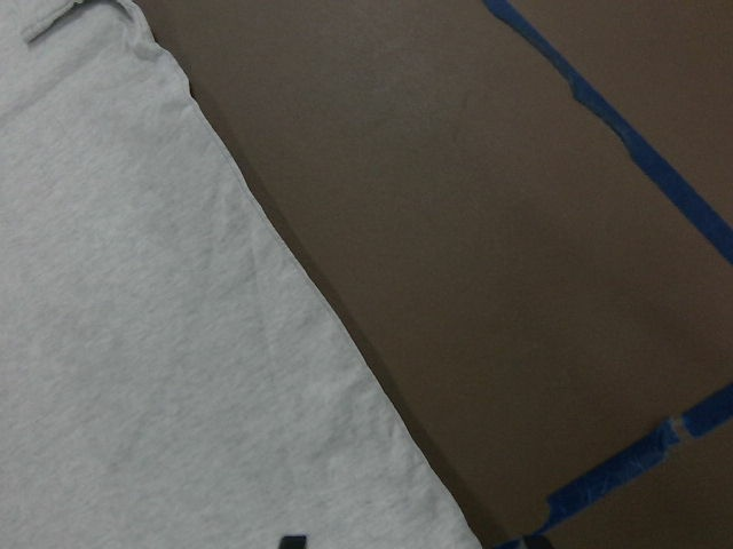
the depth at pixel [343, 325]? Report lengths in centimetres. I'd estimate 25.0 cm.
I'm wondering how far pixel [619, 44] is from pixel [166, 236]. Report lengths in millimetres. It comes to 251 mm.
